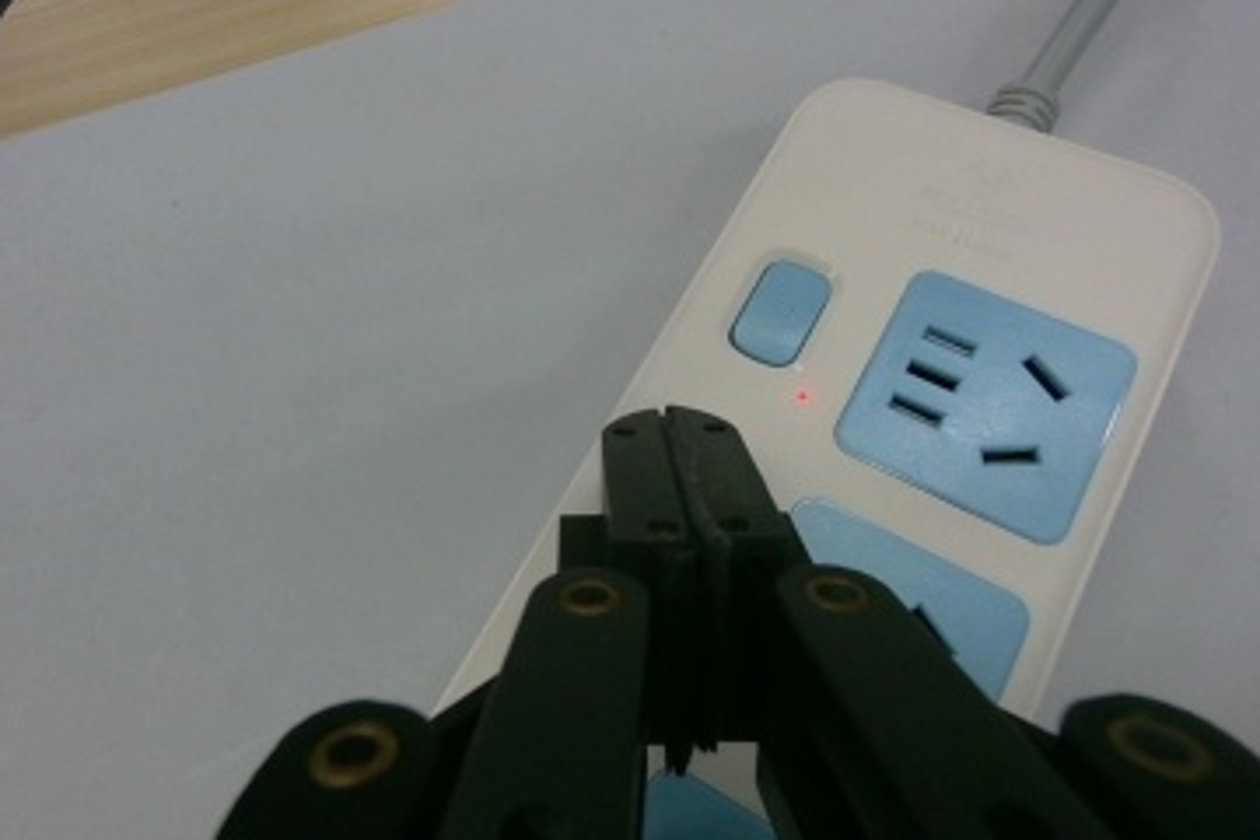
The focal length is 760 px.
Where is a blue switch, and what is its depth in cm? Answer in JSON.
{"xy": [778, 313], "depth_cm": 12.0}
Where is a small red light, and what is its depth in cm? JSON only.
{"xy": [803, 393], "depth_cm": 11.5}
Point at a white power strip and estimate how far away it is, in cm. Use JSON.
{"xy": [985, 211], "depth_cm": 12.2}
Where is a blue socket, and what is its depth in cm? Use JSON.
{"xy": [992, 400], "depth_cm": 11.1}
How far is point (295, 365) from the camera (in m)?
0.16
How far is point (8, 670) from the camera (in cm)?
14.8
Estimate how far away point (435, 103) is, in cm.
18.6
